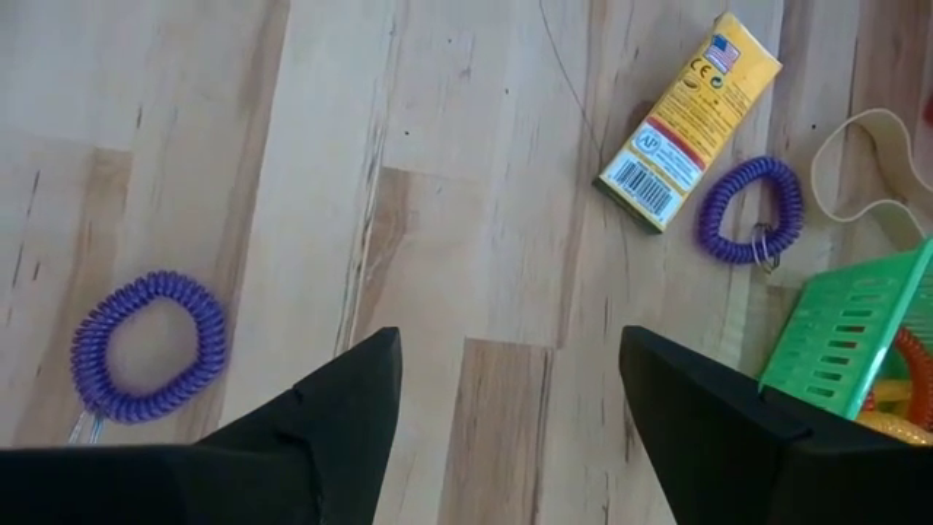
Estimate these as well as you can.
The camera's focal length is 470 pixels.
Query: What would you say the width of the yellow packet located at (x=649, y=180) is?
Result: approximately 3.4 cm
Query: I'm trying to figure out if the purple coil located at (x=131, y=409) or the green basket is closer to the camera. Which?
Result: the purple coil
